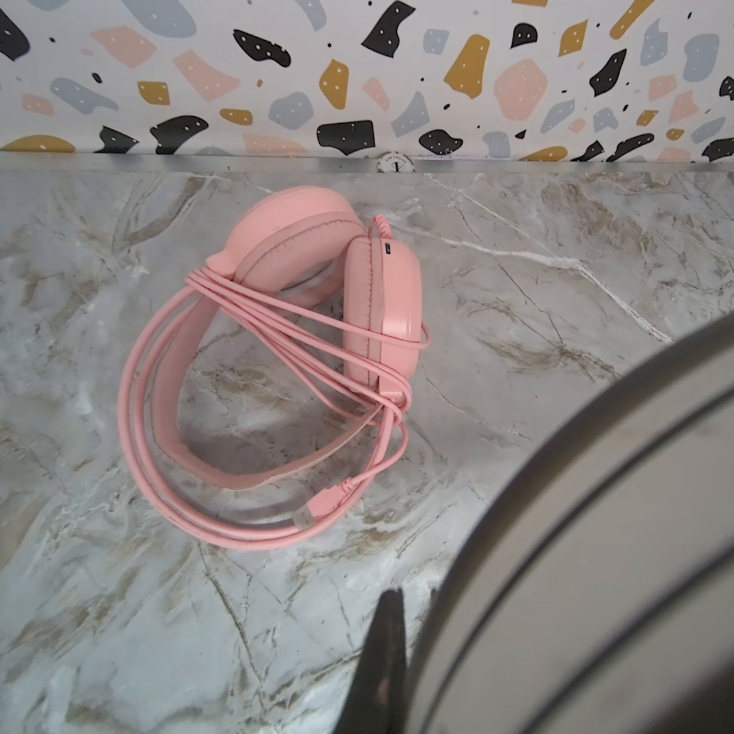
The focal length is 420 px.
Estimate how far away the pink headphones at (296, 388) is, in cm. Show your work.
Real size ≈ 17.0 cm
Edge pixels: (186, 285), (383, 469)
Size in the image = √((383 − 186)² + (469 − 285)²) = 270 px
Distance from the camera = focal length × real size / size in the image = 420 × 17.0 / 270 = 26.4 cm
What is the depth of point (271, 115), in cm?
38.4
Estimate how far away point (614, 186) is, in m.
0.491
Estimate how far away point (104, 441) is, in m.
0.284
